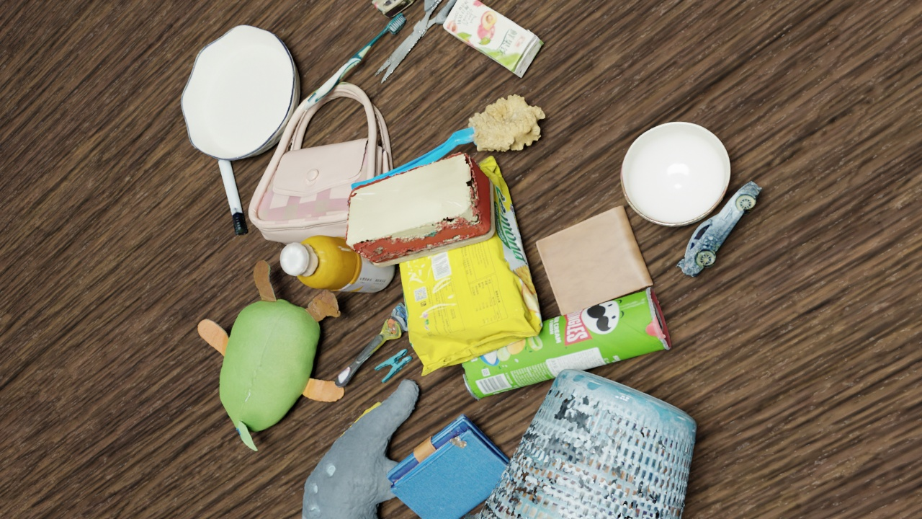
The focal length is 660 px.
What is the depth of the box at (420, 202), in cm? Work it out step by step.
Endpoints: (346, 233), (492, 192)
Actual size ≈ 17.5 cm
Apparent size = sqrt((492 - 346)^2 + (233 - 192)^2) = 152 px
Depth = focal length * actual size / apparent size = 660 * 17.5 / 152 = 76.0 cm
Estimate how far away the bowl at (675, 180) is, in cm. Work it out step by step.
Endpoints: (620, 173), (730, 173)
Actual size ≈ 12.2 cm
Apparent size = 730 - 620 = 110 px
Depth = focal length * actual size / apparent size = 660 * 12.2 / 110 = 73.2 cm
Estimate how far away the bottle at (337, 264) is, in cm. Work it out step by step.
Endpoints: (280, 257), (394, 271)
Actual size ≈ 14.4 cm
Apparent size = sqrt((394 - 280)^2 + (271 - 257)^2) = 115 px
Depth = focal length * actual size / apparent size = 660 * 14.4 / 115 = 82.6 cm
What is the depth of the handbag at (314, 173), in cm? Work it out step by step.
Endpoints: (364, 91), (264, 238)
Actual size ≈ 24.7 cm
Apparent size = sqrt((364 - 264)^2 + (238 - 91)^2) = 178 px
Depth = focal length * actual size / apparent size = 660 * 24.7 / 178 = 91.6 cm
